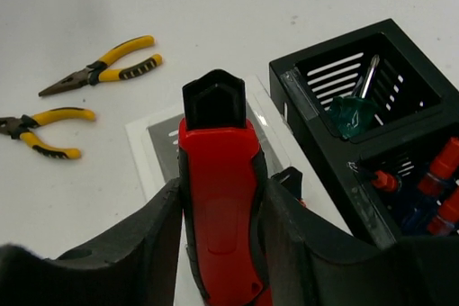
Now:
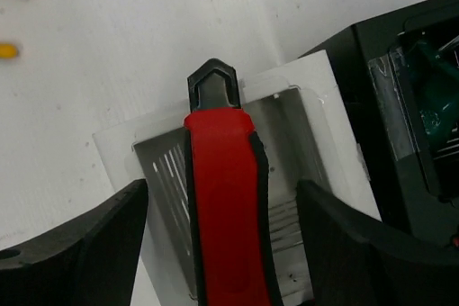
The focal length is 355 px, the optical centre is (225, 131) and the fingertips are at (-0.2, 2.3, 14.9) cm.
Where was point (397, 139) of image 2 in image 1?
[304, 109]
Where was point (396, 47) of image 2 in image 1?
[294, 67]
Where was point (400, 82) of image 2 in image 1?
[300, 82]
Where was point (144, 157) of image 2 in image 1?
[153, 135]
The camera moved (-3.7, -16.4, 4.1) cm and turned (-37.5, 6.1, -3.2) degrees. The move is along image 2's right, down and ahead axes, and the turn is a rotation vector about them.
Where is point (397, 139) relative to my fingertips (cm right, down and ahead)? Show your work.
In image 1: (304, 109)
Lens distortion: small
Corrected for the turn = (304, 109) rotated by (37.5, -6.1, 3.2) degrees = (291, -168)
Parallax in y = -168 - 139 = -307 px
Pixels from centre = -168 - 131 = -299 px
Depth = (focal length * move down - pixels from centre * move ahead) / parallax = (355 * (-16.4) - (-299) * 4.1) / (-307) = (-5822 - (-1225.9)) / (-307) = -4596.1 / (-307) = 15.0 cm
Right of the camera = (x - centre x) * depth / focal length = (397 - 225) * 15.0 / 355 = 7.3 cm
Down from the camera = (y - centre y) * depth / focal length = (139 - 131) * 15.0 / 355 = 0.3 cm
From the fingertips = (right, down, depth) - fingertips = (7.3, 0.3, 15.0) - (-0.2, 2.3, 14.9) = (7.5, -2.0, 0.1) cm
Between the fingers? no
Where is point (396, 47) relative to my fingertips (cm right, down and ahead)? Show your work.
In image 1: (294, 67)
Lens distortion: small
Corrected for the turn = (294, 67) rotated by (37.5, -6.1, 3.2) degrees = (289, -248)
Parallax in y = -248 - 47 = -295 px
Pixels from centre = -248 - 131 = -379 px
Depth = (focal length * move down - pixels from centre * move ahead) / parallax = (355 * (-16.4) - (-379) * 4.1) / (-295) = (-5822 - (-1553.9)) / (-295) = -4268.1 / (-295) = 14.5 cm
Right of the camera = (x - centre x) * depth / focal length = (396 - 225) * 14.5 / 355 = 7.0 cm
Down from the camera = (y - centre y) * depth / focal length = (47 - 131) * 14.5 / 355 = -3.4 cm
From the fingertips = (right, down, depth) - fingertips = (7.0, -3.4, 14.5) - (-0.2, 2.3, 14.9) = (7.2, -5.7, -0.4) cm
Between the fingers? no
